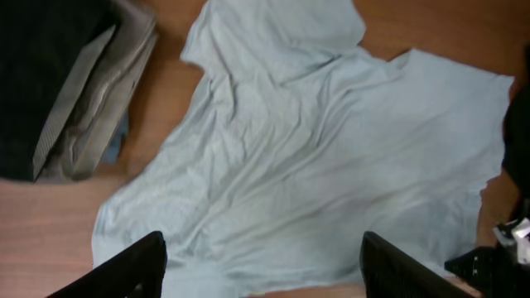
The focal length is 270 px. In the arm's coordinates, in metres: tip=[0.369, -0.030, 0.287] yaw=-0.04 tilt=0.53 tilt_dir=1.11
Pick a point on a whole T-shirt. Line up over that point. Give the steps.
Whole T-shirt: at (315, 157)
Where the gripper would land: (215, 176)
Error right in the image: about 0.153 m
Error up in the image: about 0.029 m
Image right, in the arm's axes = (cos(yaw), sin(yaw)) = (cos(-0.04), sin(-0.04)) = (0.999, -0.040)
Image up, in the arm's axes = (-sin(yaw), cos(yaw)) = (0.040, 0.999)
Move = error right * image right + error up * image up = 0.153 * (0.999, -0.040) + 0.029 * (0.040, 0.999) = (0.154, 0.023) m
New position = tip + move = (0.369, -0.030) + (0.154, 0.023) = (0.523, -0.007) m
Length of the move = sqrt(0.154^2 + 0.023^2) = 0.156 m
Lined up before moving (within 0.02 m)? 0.156 >= 0.02, so no
